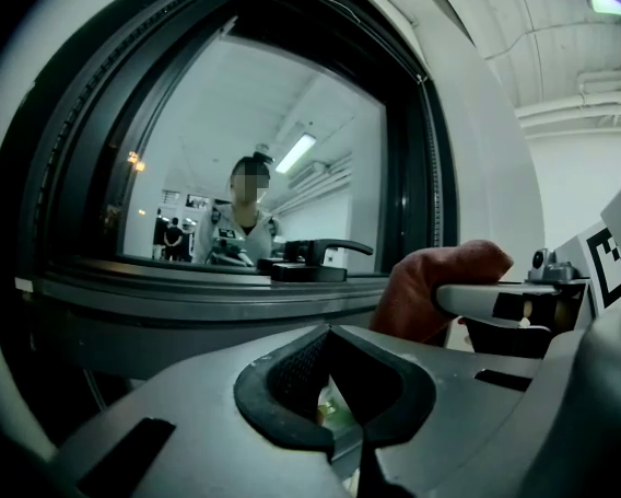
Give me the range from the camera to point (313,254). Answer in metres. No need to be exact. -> The camera is 0.24 m from point (313,254).
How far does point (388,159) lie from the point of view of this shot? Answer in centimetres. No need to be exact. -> 50 cm from the camera.
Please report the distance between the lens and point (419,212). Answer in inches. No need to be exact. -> 16 in or so.
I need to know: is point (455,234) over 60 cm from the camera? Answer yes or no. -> No.
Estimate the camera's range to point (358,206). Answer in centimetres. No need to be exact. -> 70 cm from the camera.
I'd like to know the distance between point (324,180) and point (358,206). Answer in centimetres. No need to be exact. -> That's roughly 265 cm.
